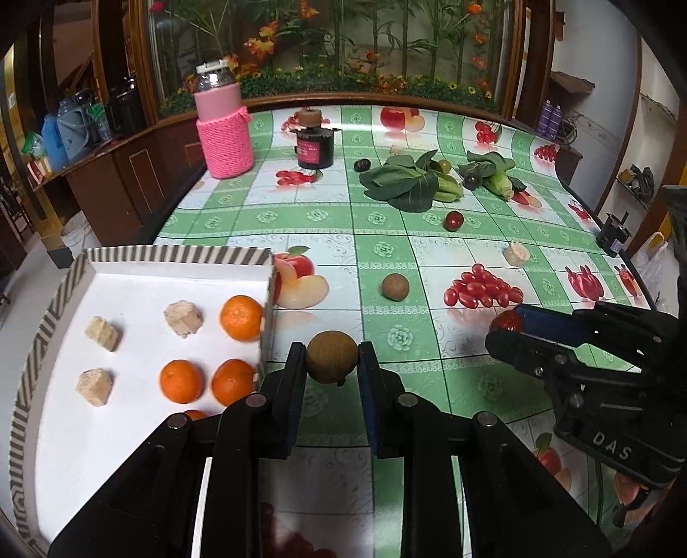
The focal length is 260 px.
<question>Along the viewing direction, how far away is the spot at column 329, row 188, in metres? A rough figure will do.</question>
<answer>Estimated at 0.33 m.</answer>
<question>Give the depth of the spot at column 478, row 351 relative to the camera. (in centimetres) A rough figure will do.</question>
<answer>18 cm.</answer>
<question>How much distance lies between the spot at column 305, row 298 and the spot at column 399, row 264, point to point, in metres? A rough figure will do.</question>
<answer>approx 0.09 m</answer>
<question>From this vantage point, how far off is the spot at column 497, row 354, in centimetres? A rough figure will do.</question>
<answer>About 12 cm from the camera.</answer>
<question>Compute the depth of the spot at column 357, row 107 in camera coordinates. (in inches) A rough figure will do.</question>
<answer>17 in, roughly.</answer>
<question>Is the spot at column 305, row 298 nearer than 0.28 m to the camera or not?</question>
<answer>yes</answer>
